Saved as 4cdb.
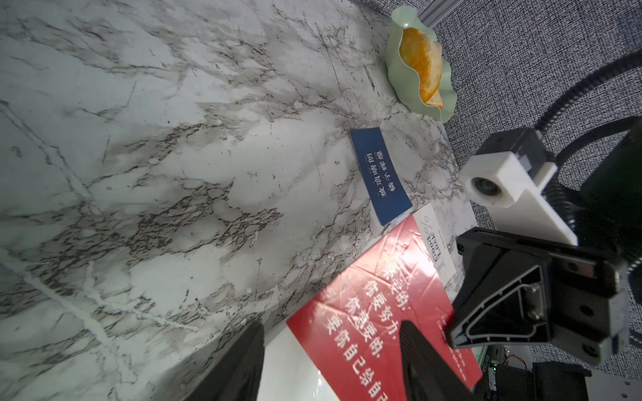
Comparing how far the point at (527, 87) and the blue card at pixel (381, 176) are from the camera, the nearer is the blue card at pixel (381, 176).
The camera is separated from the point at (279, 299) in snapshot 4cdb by 20.6 centimeters.
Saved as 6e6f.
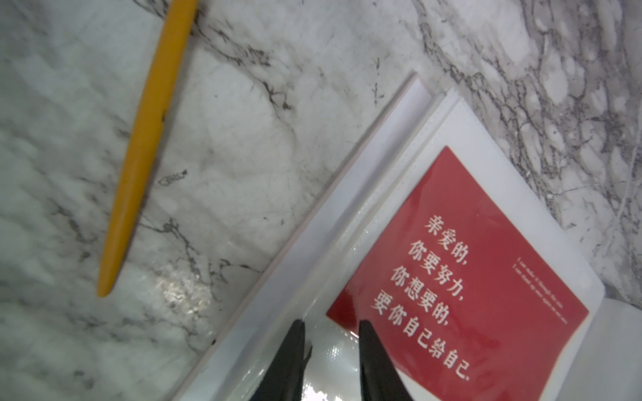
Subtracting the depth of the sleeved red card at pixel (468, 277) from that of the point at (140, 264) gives -2.9 centimeters.
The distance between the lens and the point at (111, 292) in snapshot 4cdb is 13.9 centimeters.
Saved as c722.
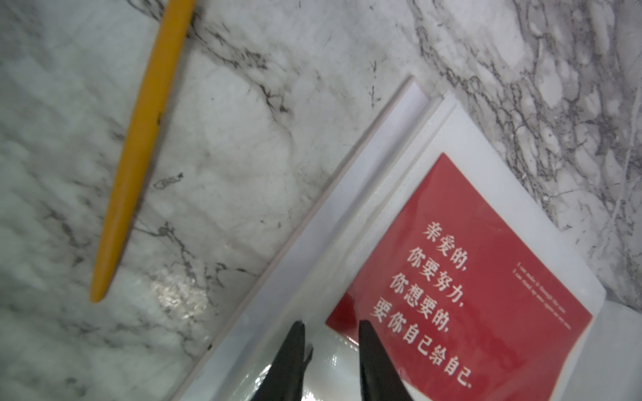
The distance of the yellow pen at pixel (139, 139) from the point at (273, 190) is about 4.8 centimeters.
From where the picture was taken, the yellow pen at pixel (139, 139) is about 7.6 centimeters away.
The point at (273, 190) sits 9.5 centimeters from the camera.
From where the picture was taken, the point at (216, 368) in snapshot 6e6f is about 8.9 centimeters away.
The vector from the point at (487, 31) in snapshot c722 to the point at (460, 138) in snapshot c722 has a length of 6.7 centimeters.
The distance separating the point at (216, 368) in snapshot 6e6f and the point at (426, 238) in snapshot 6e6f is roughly 10.3 centimeters.
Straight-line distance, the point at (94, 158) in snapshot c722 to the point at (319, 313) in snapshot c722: 9.8 centimeters.
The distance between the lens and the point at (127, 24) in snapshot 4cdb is 17.6 centimeters.
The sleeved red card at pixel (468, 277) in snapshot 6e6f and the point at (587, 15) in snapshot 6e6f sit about 18.0 centimeters from each other.
